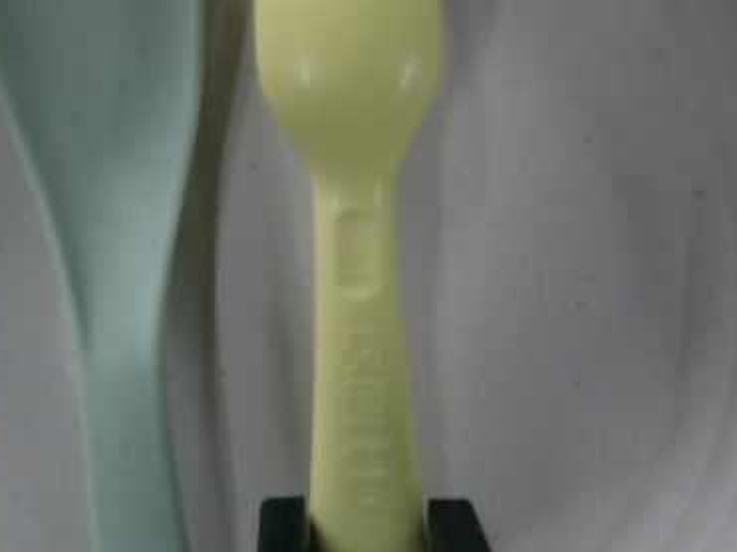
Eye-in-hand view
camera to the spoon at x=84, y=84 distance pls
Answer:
14.7cm or so.
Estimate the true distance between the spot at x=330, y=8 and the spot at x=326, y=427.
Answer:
It's about 6.7cm.
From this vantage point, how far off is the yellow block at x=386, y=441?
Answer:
I don't see the yellow block anywhere in the frame.
